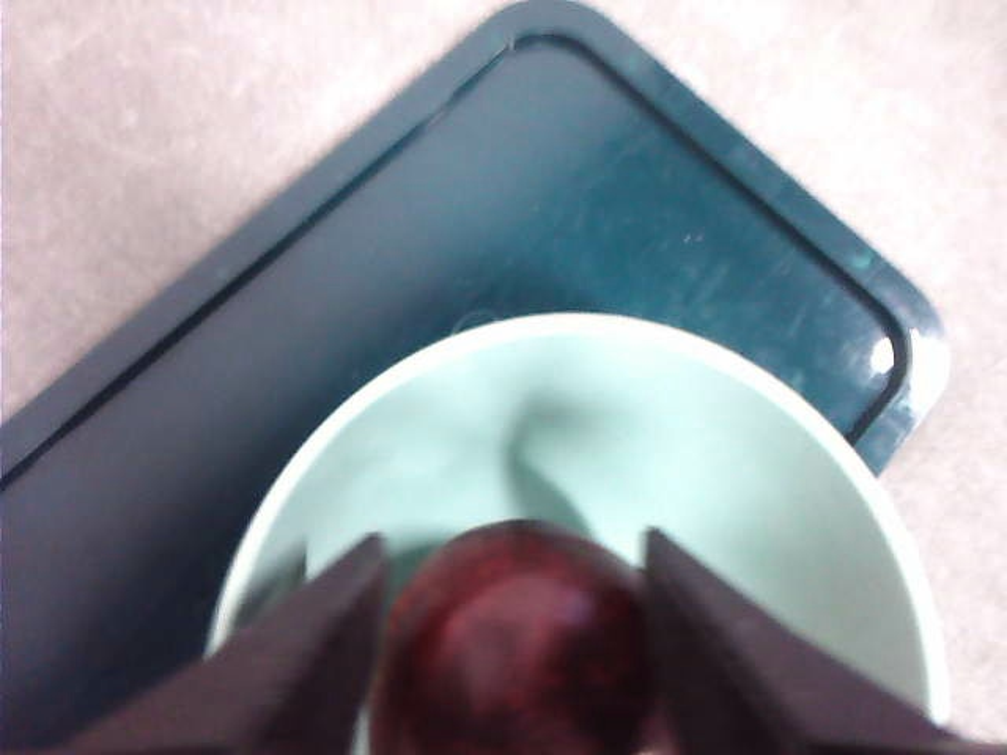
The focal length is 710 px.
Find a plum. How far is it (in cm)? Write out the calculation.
Pixel: (520, 645)
Opposite edges: (384, 638), (647, 638)
Apparent size = 647 - 384 = 263 px
Physical size ≈ 4.0 cm
Depth = focal length × physical size / apparent size = 710 × 4.0 / 263 = 10.8 cm
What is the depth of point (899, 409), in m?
0.19
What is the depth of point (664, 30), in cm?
22.1
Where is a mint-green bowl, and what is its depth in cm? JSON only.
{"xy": [708, 442], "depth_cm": 14.1}
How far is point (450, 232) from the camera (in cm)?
19.4
